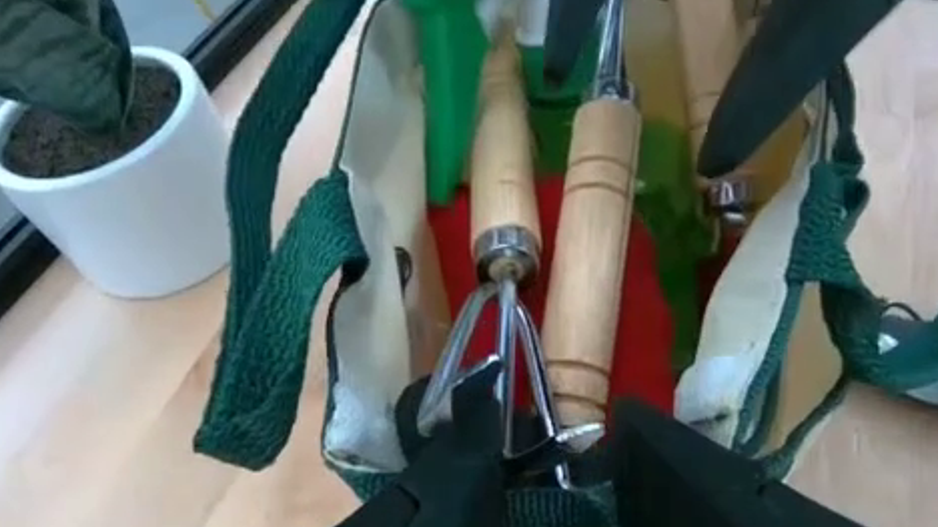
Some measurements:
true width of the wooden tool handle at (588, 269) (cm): 1.5
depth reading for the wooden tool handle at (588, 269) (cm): 12.8
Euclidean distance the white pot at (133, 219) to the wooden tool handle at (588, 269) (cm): 22.0
